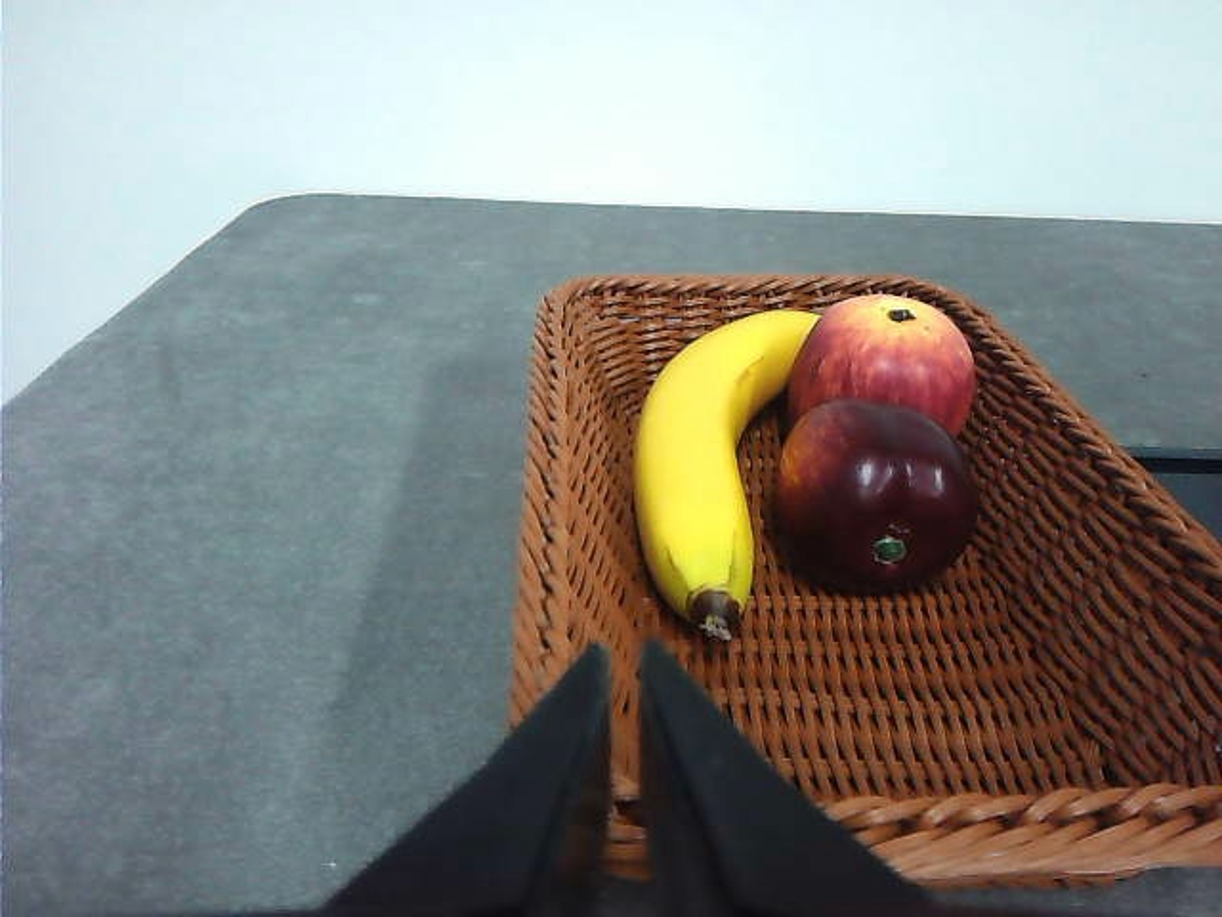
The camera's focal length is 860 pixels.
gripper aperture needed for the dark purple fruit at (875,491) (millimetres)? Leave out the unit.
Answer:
63
